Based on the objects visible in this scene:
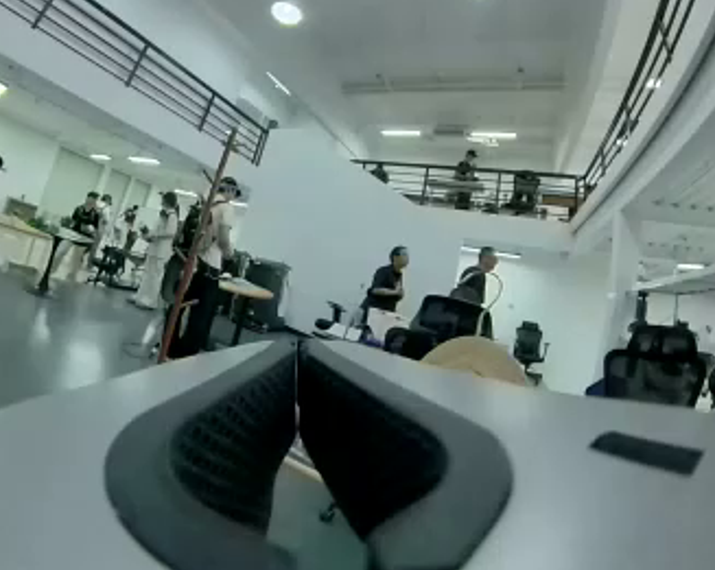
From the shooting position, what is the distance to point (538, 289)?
724.6cm

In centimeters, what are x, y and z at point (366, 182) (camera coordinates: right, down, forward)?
(18.9, -180.7, 572.0)

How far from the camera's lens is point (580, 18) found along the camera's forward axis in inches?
175.64

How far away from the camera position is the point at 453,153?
10.421 m

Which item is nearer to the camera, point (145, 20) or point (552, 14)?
point (145, 20)

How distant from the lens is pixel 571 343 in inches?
271.99

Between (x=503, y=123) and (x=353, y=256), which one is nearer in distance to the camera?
(x=353, y=256)

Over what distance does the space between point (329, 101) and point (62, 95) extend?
7.032m

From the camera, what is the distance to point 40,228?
8.651 ft

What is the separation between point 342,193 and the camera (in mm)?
5840

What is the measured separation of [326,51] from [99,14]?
17.334ft

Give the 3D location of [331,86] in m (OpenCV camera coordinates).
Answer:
(-0.587, -5.449, 7.974)

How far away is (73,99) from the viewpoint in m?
3.119

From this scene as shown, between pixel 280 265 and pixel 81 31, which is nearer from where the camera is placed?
pixel 81 31

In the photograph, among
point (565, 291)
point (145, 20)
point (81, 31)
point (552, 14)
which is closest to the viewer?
point (81, 31)

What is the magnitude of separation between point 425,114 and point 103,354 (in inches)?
376.70

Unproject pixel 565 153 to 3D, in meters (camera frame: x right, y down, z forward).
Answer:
(5.731, -3.127, 7.939)

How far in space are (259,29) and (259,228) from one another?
4422mm

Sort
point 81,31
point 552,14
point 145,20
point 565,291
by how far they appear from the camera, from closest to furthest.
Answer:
point 81,31 → point 145,20 → point 552,14 → point 565,291

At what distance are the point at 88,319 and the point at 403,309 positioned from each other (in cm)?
436.2

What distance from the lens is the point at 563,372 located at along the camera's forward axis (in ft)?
22.755

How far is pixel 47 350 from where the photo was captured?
6.745 feet

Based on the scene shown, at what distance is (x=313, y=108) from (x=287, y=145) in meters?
2.316
